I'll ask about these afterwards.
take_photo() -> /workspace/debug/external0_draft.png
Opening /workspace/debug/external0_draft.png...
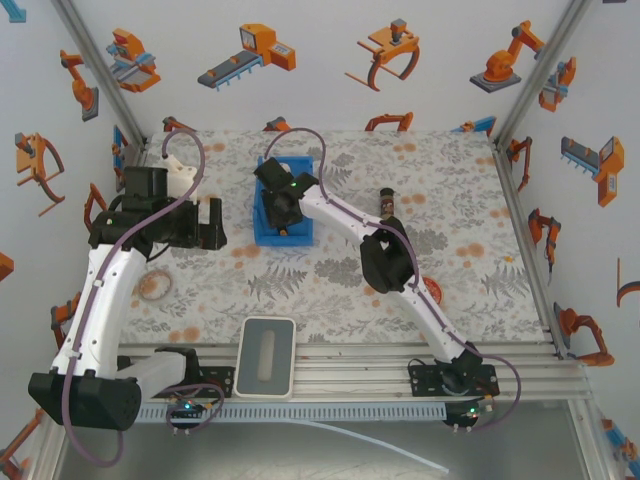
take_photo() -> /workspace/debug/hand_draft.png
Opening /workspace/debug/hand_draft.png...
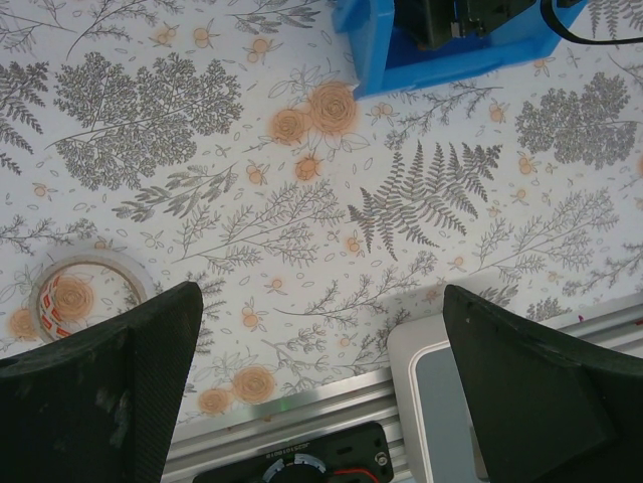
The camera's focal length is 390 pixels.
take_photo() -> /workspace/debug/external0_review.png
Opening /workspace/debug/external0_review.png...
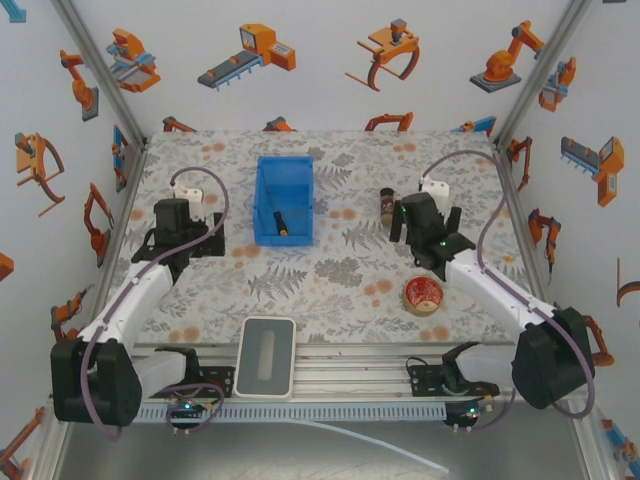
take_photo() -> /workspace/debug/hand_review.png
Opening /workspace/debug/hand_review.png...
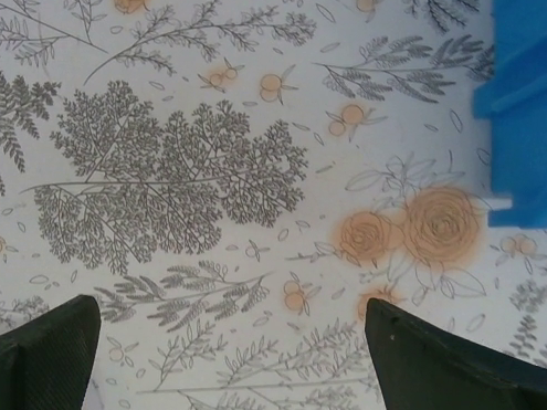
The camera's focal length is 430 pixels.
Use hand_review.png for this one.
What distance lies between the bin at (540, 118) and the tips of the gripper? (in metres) 0.160m.
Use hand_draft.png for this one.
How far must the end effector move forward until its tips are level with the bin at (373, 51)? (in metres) 0.175m.
